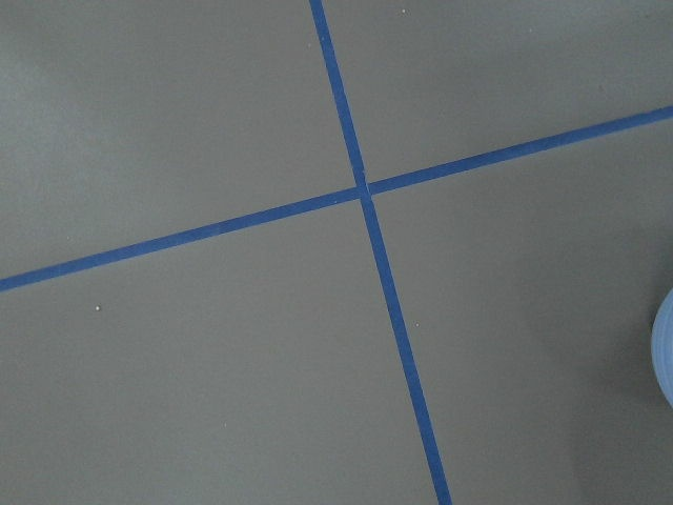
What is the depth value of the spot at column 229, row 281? 39.4cm
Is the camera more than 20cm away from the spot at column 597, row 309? Yes
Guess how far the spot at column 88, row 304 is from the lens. 39.8cm
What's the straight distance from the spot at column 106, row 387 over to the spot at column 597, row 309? 39.3cm
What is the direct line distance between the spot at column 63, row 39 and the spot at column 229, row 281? 25.4cm
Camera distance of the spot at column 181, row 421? 38.8cm
